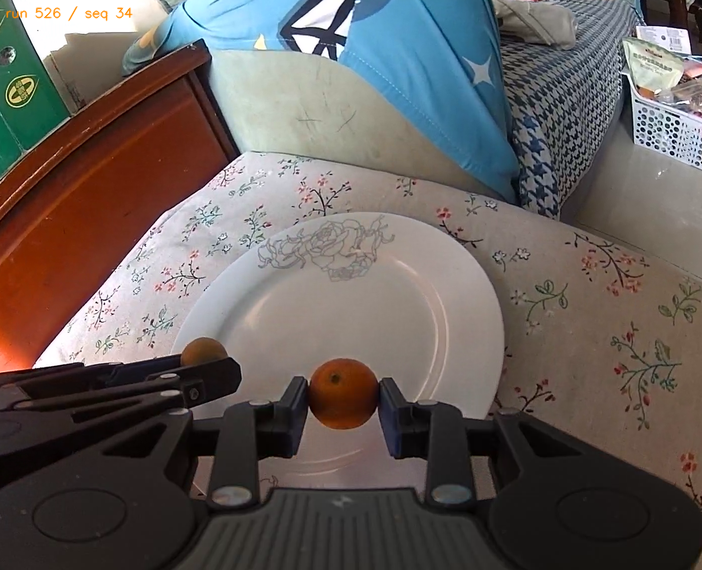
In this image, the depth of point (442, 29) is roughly 18.2 cm.
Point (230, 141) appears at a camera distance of 42.9 cm.
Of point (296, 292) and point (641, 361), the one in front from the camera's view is point (641, 361).
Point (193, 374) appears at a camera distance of 14.8 cm.
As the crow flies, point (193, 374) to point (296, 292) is 10.7 cm.
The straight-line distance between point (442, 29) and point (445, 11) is 1.2 cm.
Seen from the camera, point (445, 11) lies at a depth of 17.4 cm.
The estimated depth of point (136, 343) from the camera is 27.0 cm.
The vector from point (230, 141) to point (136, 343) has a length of 28.1 cm.
